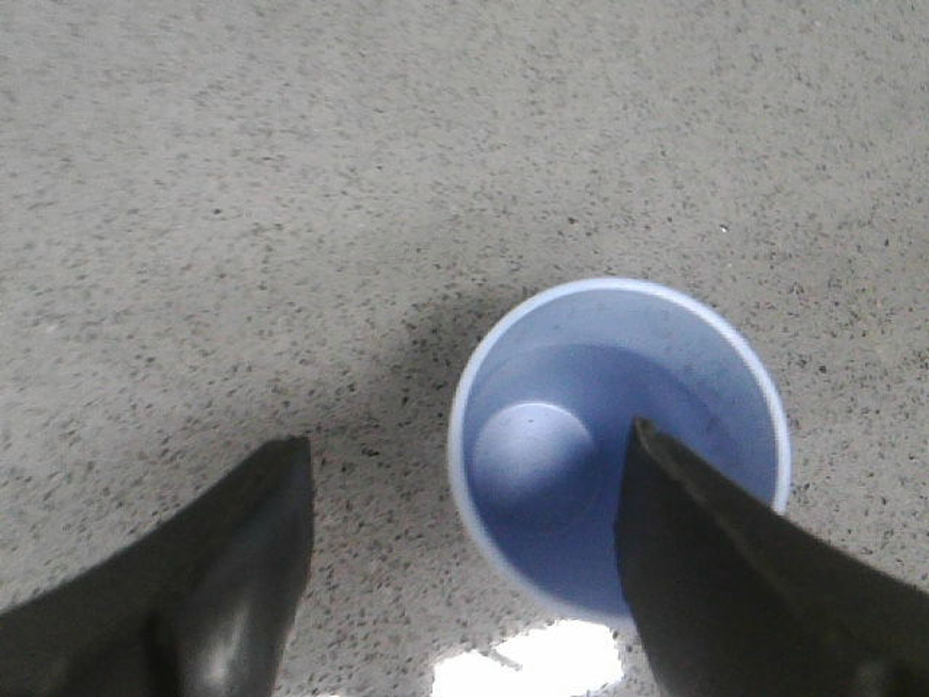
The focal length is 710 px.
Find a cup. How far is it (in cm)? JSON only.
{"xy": [595, 355], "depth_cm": 21.8}
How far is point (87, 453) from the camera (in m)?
0.25
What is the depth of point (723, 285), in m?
0.29
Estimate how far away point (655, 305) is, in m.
0.18
